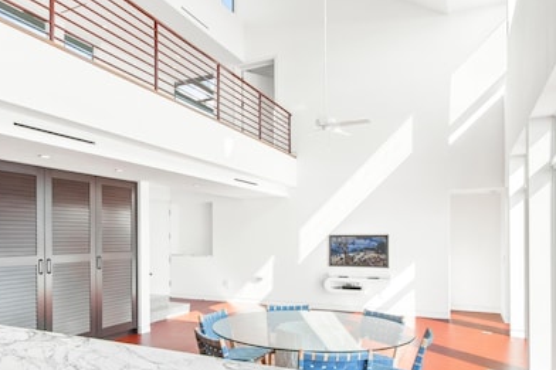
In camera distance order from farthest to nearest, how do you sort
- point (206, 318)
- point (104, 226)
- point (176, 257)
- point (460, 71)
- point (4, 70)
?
point (176, 257)
point (460, 71)
point (104, 226)
point (206, 318)
point (4, 70)

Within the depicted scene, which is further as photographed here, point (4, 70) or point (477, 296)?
point (477, 296)

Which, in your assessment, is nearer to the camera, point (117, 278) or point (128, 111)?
point (128, 111)

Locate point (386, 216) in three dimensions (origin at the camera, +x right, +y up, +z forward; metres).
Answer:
(2.05, -0.64, 8.68)

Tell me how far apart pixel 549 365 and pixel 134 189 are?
5.69 metres

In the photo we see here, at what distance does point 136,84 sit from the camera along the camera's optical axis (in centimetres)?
452

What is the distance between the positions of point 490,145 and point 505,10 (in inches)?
89.2

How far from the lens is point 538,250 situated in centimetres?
492

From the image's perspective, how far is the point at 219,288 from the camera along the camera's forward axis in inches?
385

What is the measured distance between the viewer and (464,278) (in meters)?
8.79

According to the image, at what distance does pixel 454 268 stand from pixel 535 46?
5262 millimetres

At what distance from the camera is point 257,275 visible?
9.45 m

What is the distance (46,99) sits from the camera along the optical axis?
343 cm

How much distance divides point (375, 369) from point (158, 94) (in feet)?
11.7

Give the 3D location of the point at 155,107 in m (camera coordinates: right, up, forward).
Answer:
(-1.38, 0.85, 4.83)

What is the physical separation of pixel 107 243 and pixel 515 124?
5757 millimetres

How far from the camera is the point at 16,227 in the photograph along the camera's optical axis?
4.71 metres

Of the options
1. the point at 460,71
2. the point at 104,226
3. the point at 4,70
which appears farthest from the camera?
the point at 460,71

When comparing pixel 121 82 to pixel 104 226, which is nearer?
pixel 121 82

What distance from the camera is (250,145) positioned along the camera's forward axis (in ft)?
23.9

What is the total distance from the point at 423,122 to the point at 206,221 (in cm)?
514

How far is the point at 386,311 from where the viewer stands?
332 inches

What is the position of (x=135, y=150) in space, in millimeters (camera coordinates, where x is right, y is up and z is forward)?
(-1624, 377, 4842)
